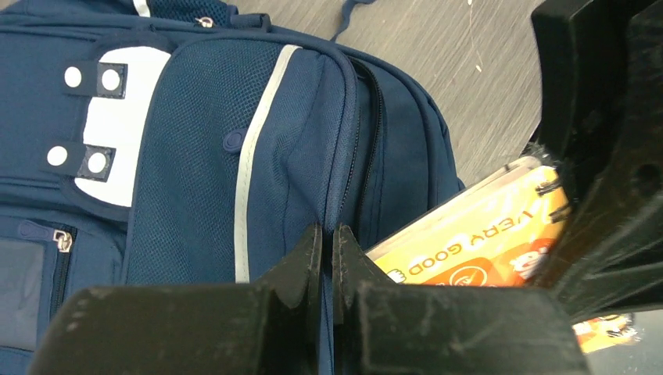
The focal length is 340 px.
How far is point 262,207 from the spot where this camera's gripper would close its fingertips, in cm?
4.8

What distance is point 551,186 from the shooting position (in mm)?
115

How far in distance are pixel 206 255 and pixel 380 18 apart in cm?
32.4

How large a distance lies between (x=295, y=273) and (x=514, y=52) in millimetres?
428

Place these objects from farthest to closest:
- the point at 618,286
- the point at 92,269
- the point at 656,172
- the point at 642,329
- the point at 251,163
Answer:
the point at 642,329, the point at 92,269, the point at 251,163, the point at 618,286, the point at 656,172

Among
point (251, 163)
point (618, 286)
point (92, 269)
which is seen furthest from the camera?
point (92, 269)

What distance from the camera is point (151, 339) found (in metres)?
0.03

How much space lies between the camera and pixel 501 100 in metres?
0.39

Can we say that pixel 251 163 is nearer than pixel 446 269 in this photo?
No

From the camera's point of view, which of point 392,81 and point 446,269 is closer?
point 446,269

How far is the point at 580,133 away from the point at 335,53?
0.364 ft

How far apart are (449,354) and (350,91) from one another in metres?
0.14

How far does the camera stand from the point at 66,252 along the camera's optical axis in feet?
0.69

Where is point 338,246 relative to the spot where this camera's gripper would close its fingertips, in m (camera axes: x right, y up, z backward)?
(0.005, -0.001, 0.037)

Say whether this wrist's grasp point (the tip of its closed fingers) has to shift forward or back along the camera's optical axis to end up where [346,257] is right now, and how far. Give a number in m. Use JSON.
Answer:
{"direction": "back", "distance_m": 0.048}

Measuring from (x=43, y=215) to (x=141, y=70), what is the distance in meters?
0.11

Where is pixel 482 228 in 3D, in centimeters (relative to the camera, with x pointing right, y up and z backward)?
(5.3, -1.4, -11.9)

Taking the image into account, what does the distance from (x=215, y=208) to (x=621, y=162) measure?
18.3 cm

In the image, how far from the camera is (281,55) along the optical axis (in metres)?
0.19

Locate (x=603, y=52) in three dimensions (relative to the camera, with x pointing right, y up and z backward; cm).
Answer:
(8.4, 4.2, -10.3)

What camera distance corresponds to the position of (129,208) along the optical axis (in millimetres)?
208

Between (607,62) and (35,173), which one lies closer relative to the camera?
(607,62)

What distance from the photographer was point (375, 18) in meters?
0.38

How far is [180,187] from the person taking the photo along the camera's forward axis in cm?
20.1

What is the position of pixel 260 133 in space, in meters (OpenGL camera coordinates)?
(-0.038, 0.030, -0.182)

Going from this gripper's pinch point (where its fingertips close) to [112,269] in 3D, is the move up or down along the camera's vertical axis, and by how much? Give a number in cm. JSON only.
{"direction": "down", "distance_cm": 3.1}

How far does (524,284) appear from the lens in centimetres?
12.9
